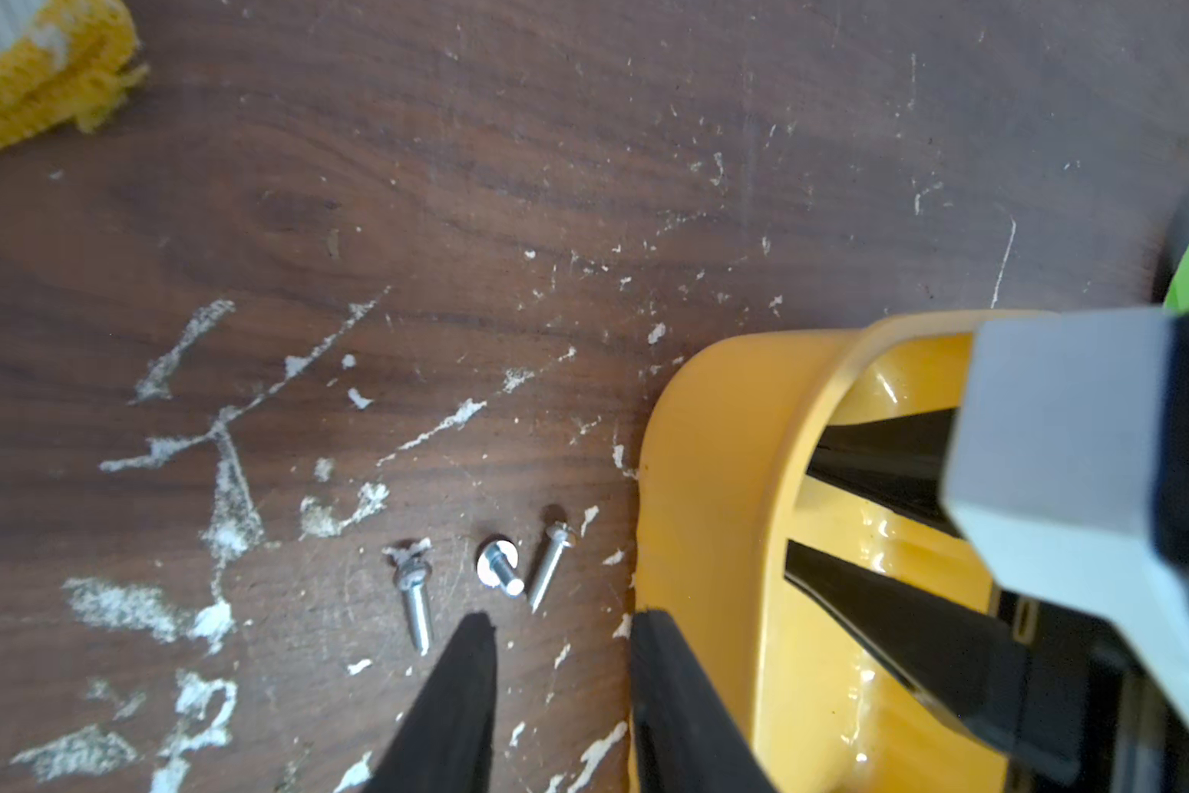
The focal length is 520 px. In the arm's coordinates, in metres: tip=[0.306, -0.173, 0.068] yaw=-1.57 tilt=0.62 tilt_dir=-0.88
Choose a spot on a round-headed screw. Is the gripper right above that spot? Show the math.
Round-headed screw: at (410, 576)
Going straight down, the gripper lands at: (459, 523)
Gap right in the image ≈ -0.015 m
Gap up in the image ≈ -0.008 m
Image right, in the arm's axes = (cos(yaw), sin(yaw)) = (cos(-1.57), sin(-1.57)) = (0.001, -1.000)
Image up, in the arm's axes = (-sin(yaw), cos(yaw)) = (1.000, 0.001)
Move = gap right × image right + gap up × image up = -0.015 × (0.001, -1.000) + (-0.008) × (1.000, 0.001) = (-0.008, 0.015) m
Target = tip + move = (0.306, -0.173) + (-0.008, 0.015) = (0.298, -0.158) m
Distance to move = √((-0.008)² + 0.015²) = 0.017 m
Lined up (within 0.02 m)? 0.017 < 0.02, so yes
